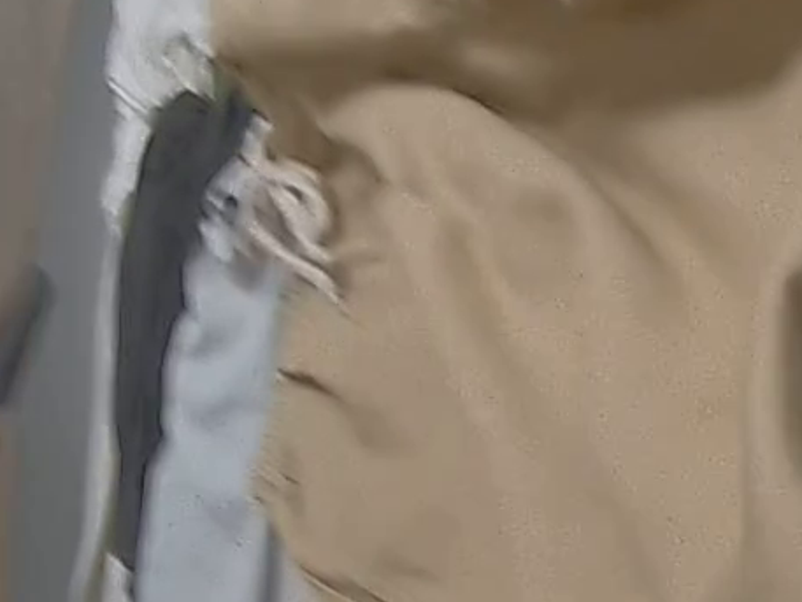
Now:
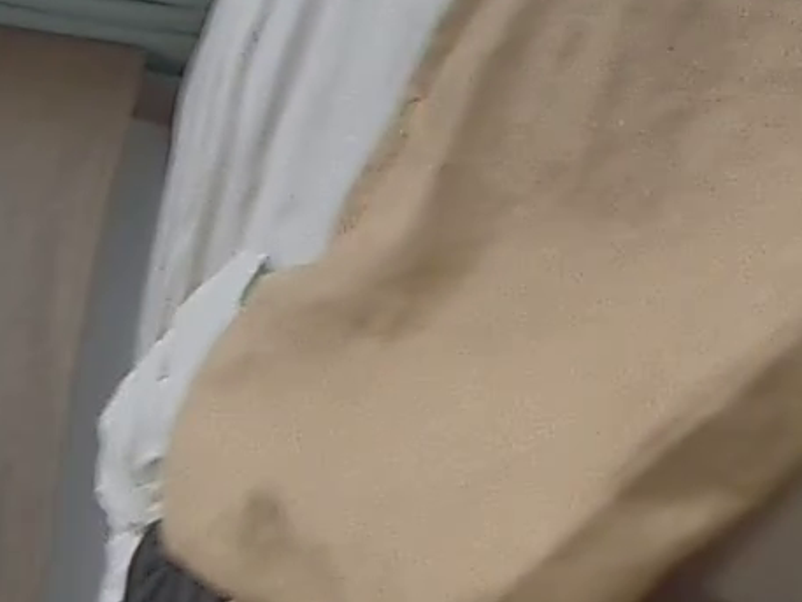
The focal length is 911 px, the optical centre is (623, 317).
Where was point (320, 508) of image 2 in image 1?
out of view
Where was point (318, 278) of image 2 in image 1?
out of view
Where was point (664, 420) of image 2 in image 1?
out of view
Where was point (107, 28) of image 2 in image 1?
out of view
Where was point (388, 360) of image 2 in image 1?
out of view
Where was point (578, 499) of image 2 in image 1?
out of view
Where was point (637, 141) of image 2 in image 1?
out of view
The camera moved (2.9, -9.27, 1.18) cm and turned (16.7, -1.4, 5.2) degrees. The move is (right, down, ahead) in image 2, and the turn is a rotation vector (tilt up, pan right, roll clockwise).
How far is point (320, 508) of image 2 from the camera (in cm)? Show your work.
In image 1: out of view, so can't triangulate
Estimated depth ≈ 23.6 cm
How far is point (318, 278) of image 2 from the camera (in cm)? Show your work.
In image 1: out of view, so can't triangulate
Estimated depth ≈ 35.1 cm
